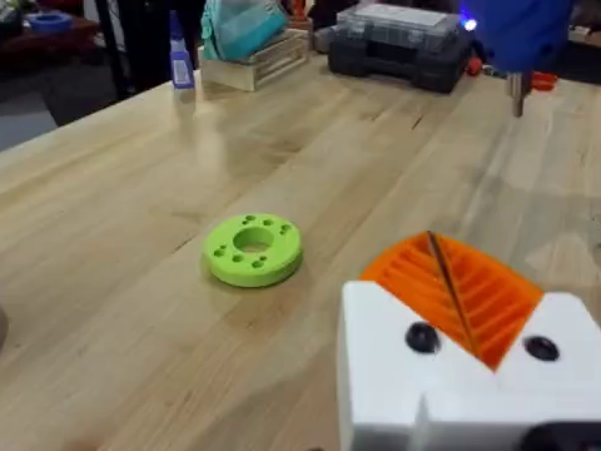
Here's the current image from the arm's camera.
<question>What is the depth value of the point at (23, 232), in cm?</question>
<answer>46.3cm.</answer>
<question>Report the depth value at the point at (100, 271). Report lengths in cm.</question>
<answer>41.9cm.</answer>
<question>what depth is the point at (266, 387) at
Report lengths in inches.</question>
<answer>12.7in.</answer>
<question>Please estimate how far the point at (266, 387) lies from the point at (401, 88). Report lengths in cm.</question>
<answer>62.2cm.</answer>
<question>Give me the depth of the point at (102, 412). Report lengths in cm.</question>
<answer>30.9cm.</answer>
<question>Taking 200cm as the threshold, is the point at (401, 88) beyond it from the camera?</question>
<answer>No.</answer>
